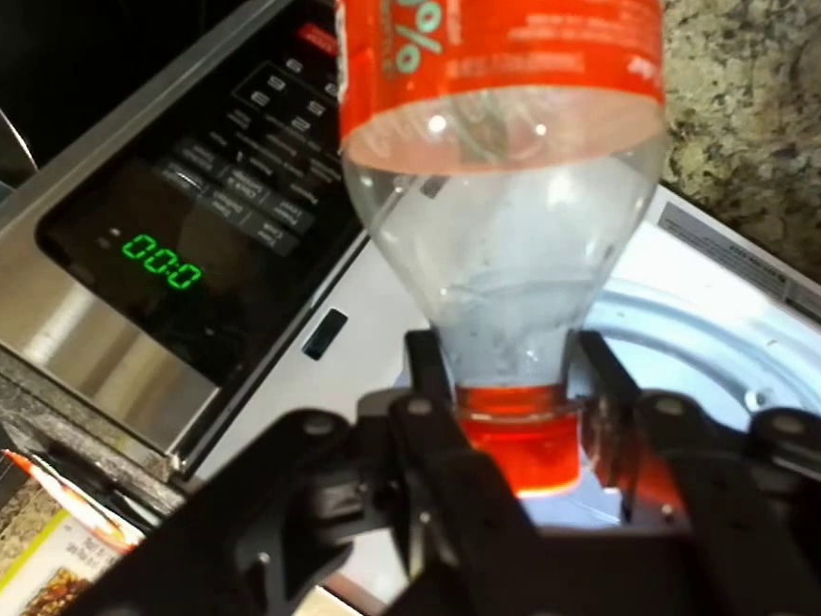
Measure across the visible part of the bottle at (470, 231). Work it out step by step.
Physical span ≈ 5.9 cm
Edge pixels: (371, 234), (634, 228)
Apparent span = √((634 − 371)² + (234 − 228)²) = 263 px
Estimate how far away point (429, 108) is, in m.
0.141
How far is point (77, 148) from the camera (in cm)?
24.9
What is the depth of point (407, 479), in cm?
10.9
